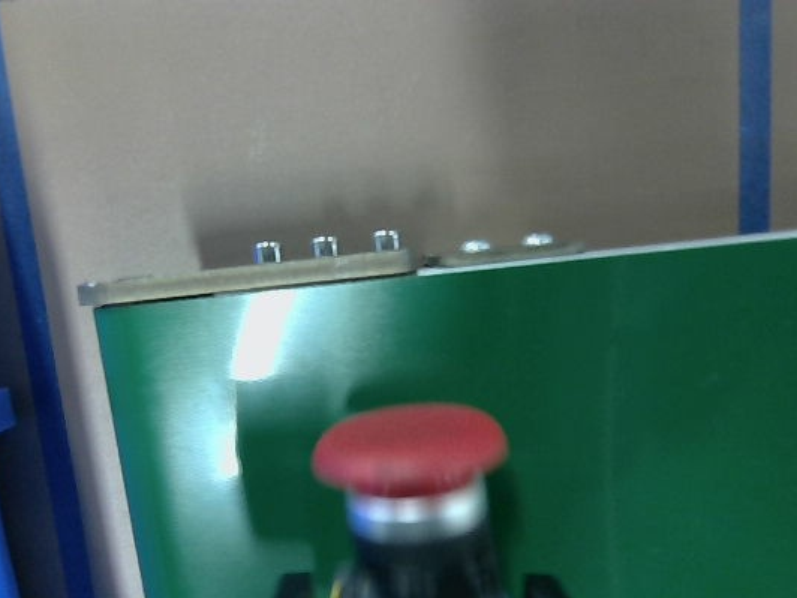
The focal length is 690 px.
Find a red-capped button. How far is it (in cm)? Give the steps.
Pixel: (405, 450)
Edge pixels: (313, 457), (507, 443)
Apparent size = sqrt((507 - 313)^2 + (457 - 443)^2) = 195 px
Actual size ≈ 4.7 cm
Depth = focal length * actual size / apparent size = 690 * 4.7 / 195 = 16.6 cm
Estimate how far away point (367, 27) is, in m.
0.217
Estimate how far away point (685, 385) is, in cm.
16.5
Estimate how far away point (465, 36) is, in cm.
21.6
